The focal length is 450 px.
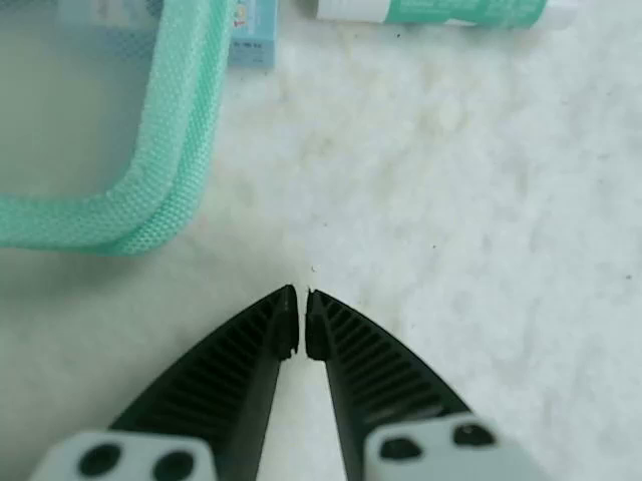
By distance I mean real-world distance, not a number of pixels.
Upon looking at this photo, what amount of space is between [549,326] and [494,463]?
0.110 m

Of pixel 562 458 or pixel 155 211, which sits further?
pixel 562 458

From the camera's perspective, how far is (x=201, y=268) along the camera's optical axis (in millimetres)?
156

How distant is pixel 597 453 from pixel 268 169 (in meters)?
0.157

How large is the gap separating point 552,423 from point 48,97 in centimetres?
21.0

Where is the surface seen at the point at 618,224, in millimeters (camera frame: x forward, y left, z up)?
(177, -112, 6)

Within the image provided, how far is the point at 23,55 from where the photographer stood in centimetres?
15.5

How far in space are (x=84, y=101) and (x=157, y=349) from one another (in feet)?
0.291

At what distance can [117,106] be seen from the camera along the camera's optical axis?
158 mm

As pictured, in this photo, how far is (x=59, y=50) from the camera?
157 mm

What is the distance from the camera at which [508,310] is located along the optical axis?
167mm

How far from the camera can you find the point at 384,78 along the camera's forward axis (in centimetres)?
17.3

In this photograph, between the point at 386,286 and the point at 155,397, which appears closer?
the point at 155,397

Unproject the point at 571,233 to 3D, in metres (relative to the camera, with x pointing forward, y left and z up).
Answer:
(0.174, -0.092, 0.003)

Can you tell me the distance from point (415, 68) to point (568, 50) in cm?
6.5

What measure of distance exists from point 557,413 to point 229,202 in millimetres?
140

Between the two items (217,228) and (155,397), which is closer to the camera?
(155,397)

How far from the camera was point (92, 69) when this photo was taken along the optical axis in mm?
157

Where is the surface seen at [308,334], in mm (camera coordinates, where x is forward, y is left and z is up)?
(126, 6, -26)

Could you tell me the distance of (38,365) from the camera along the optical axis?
14.7cm

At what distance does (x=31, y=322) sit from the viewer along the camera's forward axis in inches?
5.83
